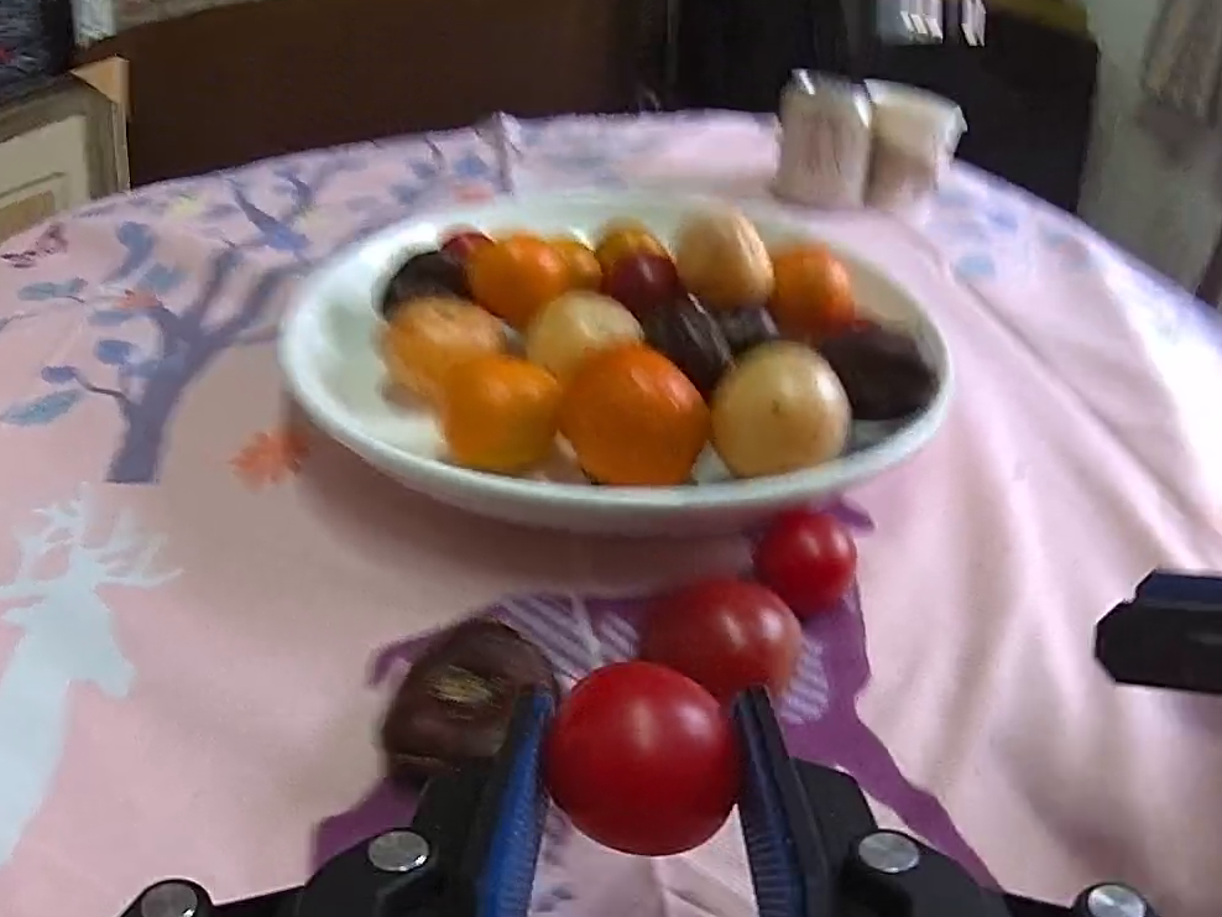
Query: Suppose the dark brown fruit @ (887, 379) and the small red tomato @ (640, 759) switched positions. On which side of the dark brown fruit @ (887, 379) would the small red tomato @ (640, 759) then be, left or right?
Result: Right
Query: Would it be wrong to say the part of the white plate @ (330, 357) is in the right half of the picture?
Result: Yes
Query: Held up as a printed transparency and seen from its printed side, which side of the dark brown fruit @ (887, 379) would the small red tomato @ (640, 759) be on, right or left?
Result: Left
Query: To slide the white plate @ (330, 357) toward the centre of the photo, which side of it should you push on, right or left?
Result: Left
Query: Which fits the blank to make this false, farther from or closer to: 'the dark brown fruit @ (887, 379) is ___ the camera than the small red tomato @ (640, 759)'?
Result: Closer to
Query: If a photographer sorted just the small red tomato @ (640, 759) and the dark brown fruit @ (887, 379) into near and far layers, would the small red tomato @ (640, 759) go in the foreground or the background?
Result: The foreground
